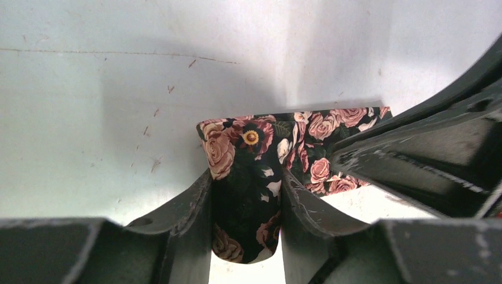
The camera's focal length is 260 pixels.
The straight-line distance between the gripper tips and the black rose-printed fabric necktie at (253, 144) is 4 centimeters.
